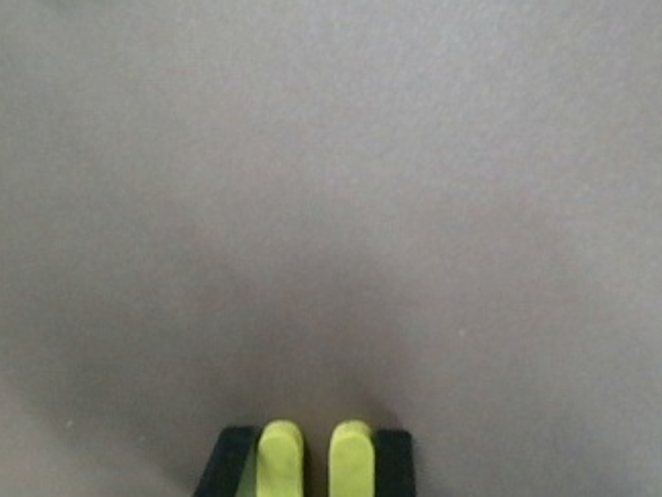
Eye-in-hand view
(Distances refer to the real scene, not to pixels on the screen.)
### Next, the distance between pixel [333, 489] and pixel [241, 64].
8.4 cm

### How much distance separates the camera from pixel [261, 115]?
15.7 cm

### Camera-to-pixel [51, 82] range?
16.0 cm

### Give me the range from the camera to pixel [514, 495].
16.0 cm

### Along the viewing direction, how far away is pixel [516, 159]?
15.3 cm

### Depth reading at pixel [333, 489]?
15.2 cm

